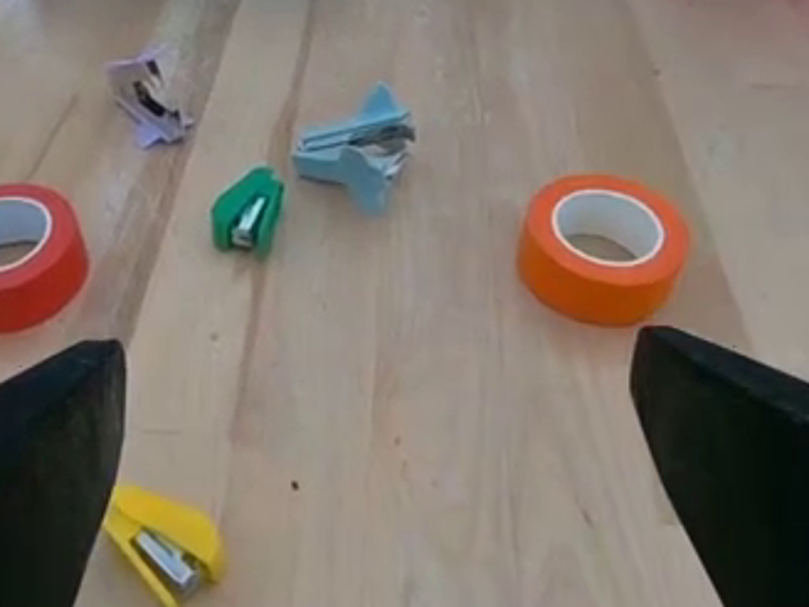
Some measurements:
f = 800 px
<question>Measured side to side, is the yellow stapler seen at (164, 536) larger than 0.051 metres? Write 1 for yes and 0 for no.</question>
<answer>0</answer>
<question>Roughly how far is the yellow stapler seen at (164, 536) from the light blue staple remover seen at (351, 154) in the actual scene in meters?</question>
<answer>0.176</answer>
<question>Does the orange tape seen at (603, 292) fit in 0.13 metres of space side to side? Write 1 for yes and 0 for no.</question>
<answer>1</answer>
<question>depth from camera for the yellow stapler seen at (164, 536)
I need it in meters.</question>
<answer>0.236</answer>
